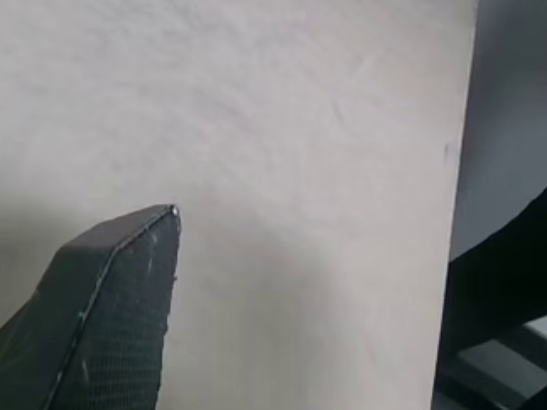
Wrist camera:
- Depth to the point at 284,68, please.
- About 8.1 in.
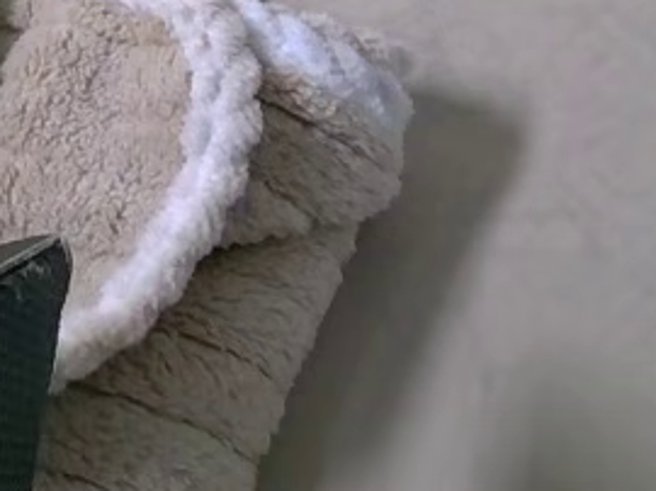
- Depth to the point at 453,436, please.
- About 6.0 in.
